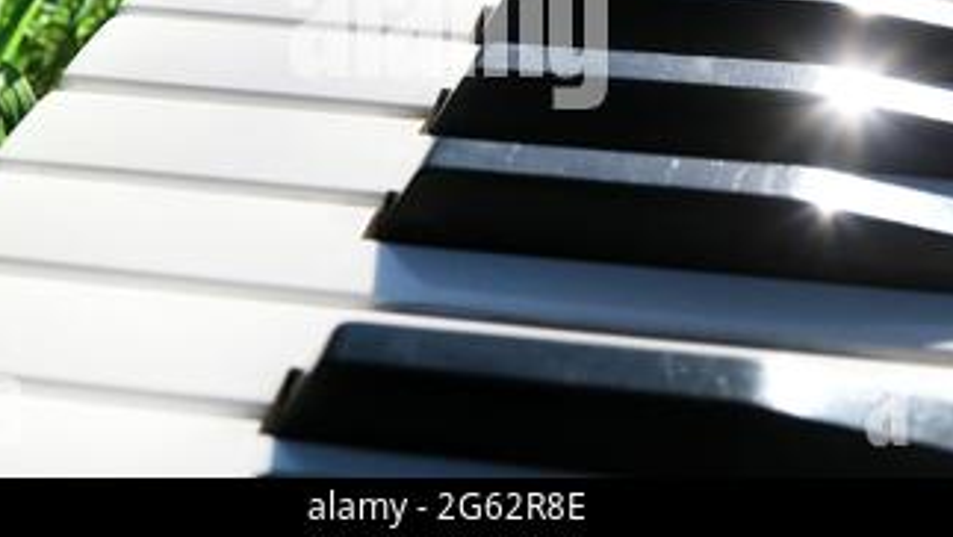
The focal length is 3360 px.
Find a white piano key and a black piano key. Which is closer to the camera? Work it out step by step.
White piano key: pixel (219, 143), depth ≈ 39.1 cm
Black piano key: pixel (647, 411), depth ≈ 33.9 cm
Depths: 33.9 < 39.1
Answer: black piano key
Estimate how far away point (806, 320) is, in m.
0.357
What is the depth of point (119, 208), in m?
0.377
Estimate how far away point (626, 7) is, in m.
0.411
